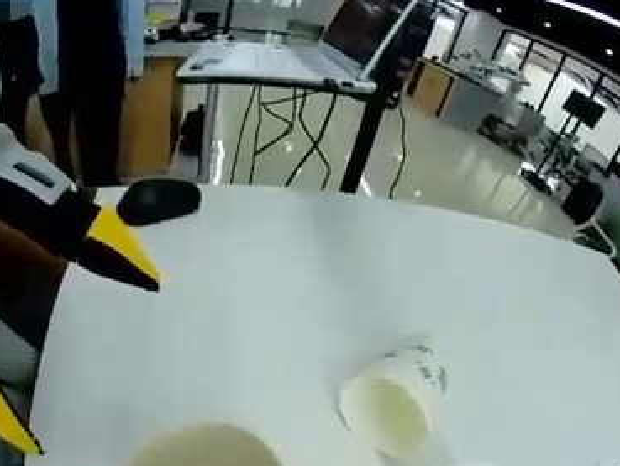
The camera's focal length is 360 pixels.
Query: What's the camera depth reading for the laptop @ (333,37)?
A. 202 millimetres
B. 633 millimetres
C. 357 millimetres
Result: B
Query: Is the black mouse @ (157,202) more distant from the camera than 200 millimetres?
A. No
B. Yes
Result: B
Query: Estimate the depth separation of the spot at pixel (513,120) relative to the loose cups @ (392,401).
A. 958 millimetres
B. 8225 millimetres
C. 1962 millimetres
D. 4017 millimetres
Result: D
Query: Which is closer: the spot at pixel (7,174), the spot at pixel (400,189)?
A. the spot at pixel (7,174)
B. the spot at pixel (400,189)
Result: A
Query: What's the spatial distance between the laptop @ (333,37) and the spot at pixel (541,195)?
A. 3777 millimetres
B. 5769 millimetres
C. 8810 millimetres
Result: A
